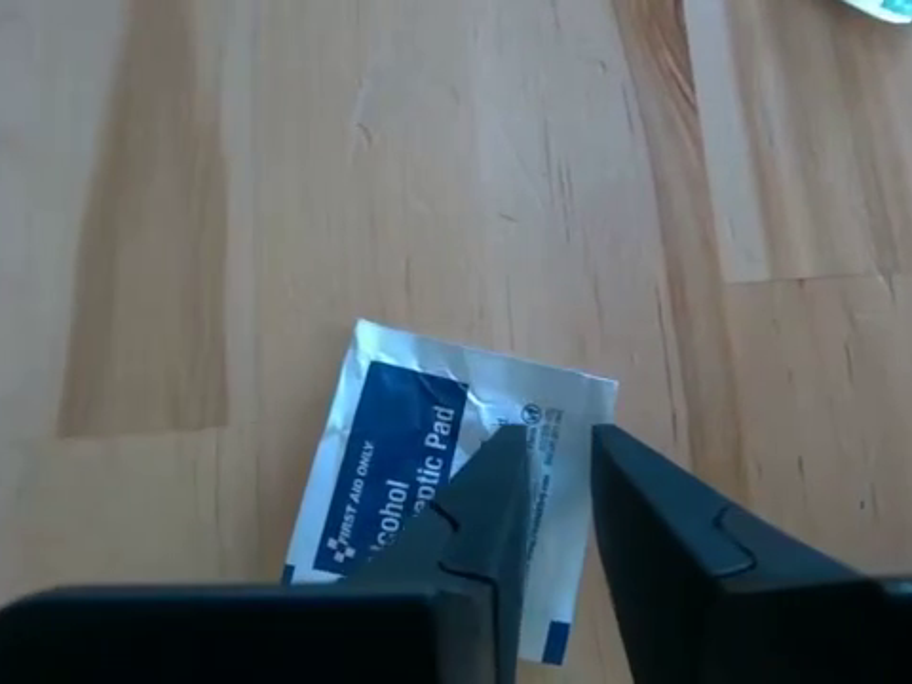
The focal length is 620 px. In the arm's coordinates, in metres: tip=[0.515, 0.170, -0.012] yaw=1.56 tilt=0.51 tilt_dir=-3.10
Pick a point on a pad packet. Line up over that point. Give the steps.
Pad packet: at (396, 443)
Spot straight below the gripper: (560, 449)
Gap right in the image ~ -0.027 m
Gap up in the image ~ 0.002 m
Image right, in the arm's axes = (cos(yaw), sin(yaw)) = (cos(1.56), sin(1.56)) = (0.011, 1.000)
Image up, in the arm's axes = (-sin(yaw), cos(yaw)) = (-1.000, 0.011)
Move = gap right * image right + gap up * image up = -0.027 * (0.011, 1.000) + 0.002 * (-1.000, 0.011) = (-0.002, -0.027) m
New position = tip + move = (0.515, 0.170) + (-0.002, -0.027) = (0.513, 0.143) m
Length of the move = sqrt((-0.002)**2 + (-0.027)**2) = 0.027 m
Lined up already (within 0.02 m)? 0.027 >= 0.02, so no
